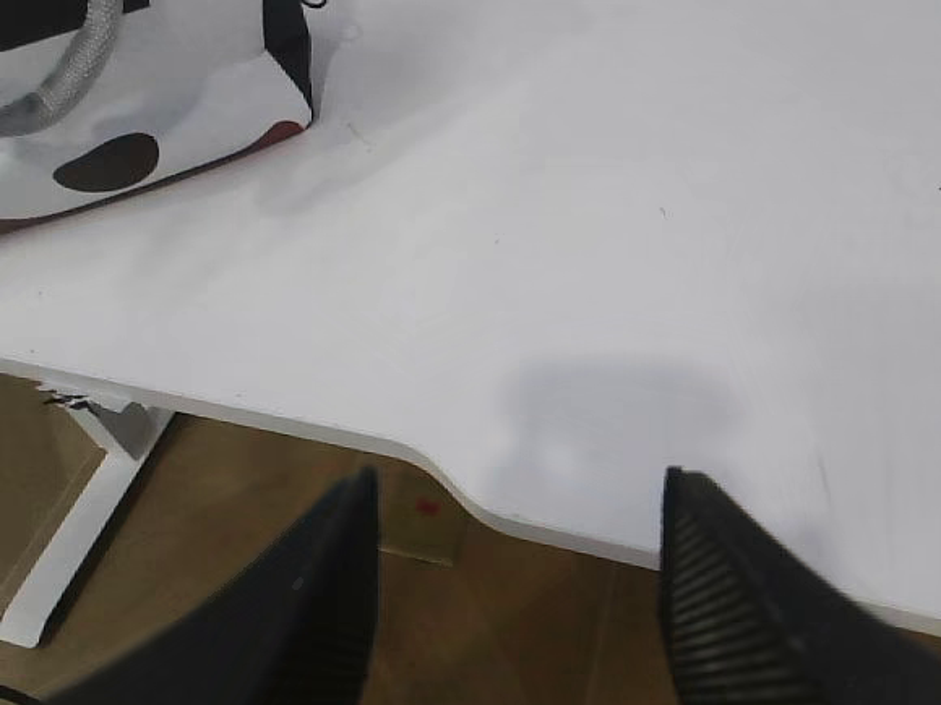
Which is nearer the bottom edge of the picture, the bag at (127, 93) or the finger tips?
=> the finger tips
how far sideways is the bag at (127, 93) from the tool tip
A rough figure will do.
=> left: 19 cm
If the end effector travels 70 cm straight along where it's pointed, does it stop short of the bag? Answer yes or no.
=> no
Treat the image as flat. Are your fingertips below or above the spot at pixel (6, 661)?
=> above
